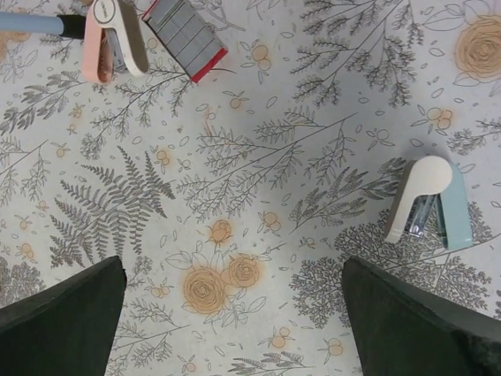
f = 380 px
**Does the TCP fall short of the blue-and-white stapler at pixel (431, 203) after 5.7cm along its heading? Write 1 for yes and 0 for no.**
1

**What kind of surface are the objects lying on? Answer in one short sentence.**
They are lying on a pale surface printed with leaves and flowers.

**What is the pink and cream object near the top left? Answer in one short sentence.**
It looks like a small stapler.

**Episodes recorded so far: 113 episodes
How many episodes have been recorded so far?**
113 episodes

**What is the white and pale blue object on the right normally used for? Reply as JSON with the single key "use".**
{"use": "fastening sheets of paper together"}

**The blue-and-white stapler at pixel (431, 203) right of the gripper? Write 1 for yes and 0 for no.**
1

